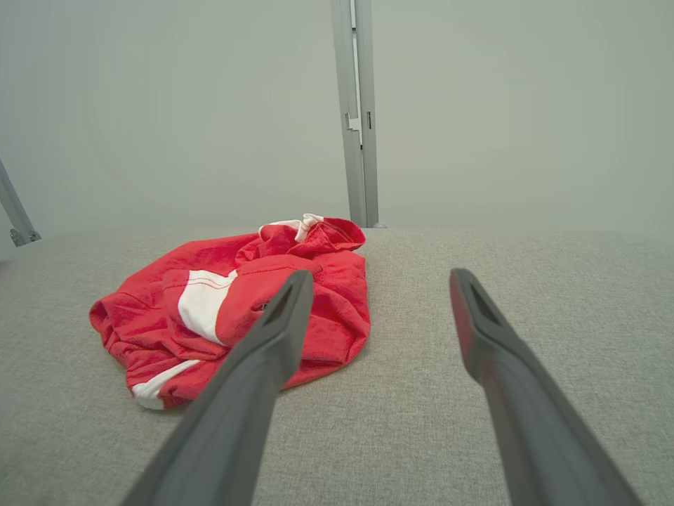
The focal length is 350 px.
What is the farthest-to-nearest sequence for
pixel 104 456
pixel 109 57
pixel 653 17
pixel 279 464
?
pixel 109 57 → pixel 653 17 → pixel 104 456 → pixel 279 464

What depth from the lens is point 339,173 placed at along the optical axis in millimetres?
809

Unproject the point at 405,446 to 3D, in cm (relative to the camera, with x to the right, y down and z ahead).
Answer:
(4.3, 12.2, 21.4)

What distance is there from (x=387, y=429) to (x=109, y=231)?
0.594 m

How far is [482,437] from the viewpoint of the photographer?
0.694 ft

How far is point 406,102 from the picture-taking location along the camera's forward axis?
719 millimetres

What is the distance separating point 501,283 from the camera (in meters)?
0.348

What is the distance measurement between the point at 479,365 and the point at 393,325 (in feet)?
0.749

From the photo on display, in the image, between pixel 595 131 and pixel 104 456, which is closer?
pixel 104 456

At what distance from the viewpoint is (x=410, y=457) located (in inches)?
8.21

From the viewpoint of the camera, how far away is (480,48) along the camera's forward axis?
2.115 ft

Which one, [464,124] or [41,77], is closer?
[464,124]

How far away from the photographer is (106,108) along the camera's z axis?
0.862 meters

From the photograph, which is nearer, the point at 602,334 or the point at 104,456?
the point at 104,456

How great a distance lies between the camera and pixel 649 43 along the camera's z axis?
57.0cm

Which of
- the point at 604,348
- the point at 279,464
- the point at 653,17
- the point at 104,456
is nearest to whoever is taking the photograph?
the point at 279,464

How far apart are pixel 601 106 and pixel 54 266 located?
97.2 centimetres

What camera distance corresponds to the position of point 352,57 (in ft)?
2.300

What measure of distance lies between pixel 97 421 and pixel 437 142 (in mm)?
719

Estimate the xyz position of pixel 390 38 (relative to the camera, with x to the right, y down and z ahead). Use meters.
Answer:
(0.107, -0.426, 0.674)

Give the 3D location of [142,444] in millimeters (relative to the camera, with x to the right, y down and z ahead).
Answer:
(-130, 128, 240)

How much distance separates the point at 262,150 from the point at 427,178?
387 mm

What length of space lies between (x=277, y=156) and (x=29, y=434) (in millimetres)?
672
